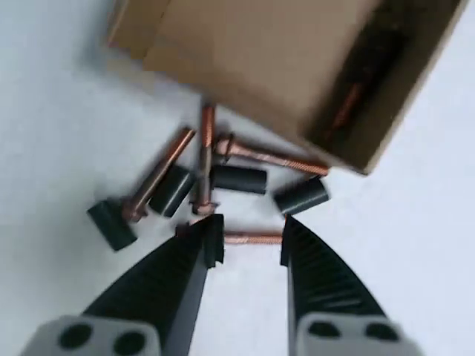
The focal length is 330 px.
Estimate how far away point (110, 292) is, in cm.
9.0
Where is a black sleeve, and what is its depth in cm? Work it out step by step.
Pixel: (300, 196)
Opposite edges: (277, 206), (324, 186)
Apparent size = √((324 - 277)² + (206 - 186)²) = 51 px
Physical size ≈ 3.3 cm
Depth = focal length × physical size / apparent size = 330 × 3.3 / 51 = 21.4 cm
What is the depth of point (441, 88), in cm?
22.7
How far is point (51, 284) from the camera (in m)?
0.236
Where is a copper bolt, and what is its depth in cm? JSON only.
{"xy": [347, 104], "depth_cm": 21.1}
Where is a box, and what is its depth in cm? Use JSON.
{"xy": [245, 51], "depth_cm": 21.4}
